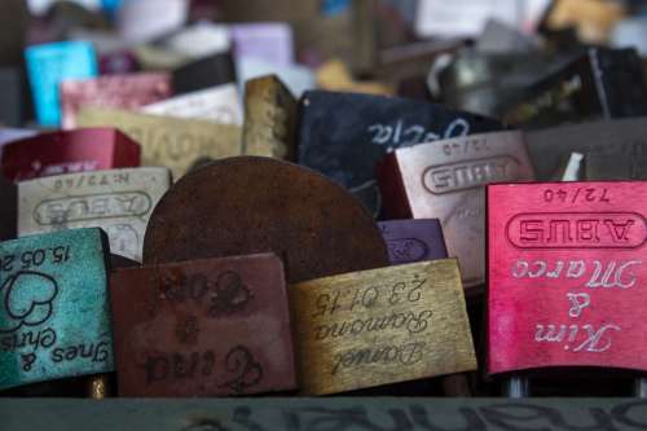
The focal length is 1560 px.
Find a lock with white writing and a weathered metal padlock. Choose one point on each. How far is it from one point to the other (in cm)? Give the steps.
Lock with white writing: pixel (373, 135), depth ~ 48.0 cm
Weathered metal padlock: pixel (203, 328), depth ~ 35.6 cm
Offset in the image plane ~ 6.6 cm
Depth offset = 48.0 - 35.6 = 12.4 cm
Total distance = sqrt(offset in the image plane**2 + depth offset**2) = sqrt(6.6**2 + 12.4**2) = 14.0 cm
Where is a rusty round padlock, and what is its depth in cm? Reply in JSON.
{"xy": [265, 219], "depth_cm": 38.3}
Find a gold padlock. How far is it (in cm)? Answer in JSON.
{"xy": [381, 326], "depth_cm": 37.2}
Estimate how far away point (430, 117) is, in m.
0.482
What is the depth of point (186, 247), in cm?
38.0
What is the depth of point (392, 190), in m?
0.452
